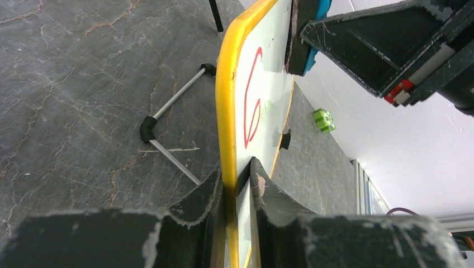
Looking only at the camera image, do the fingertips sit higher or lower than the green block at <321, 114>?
lower
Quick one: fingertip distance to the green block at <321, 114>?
17.1 in
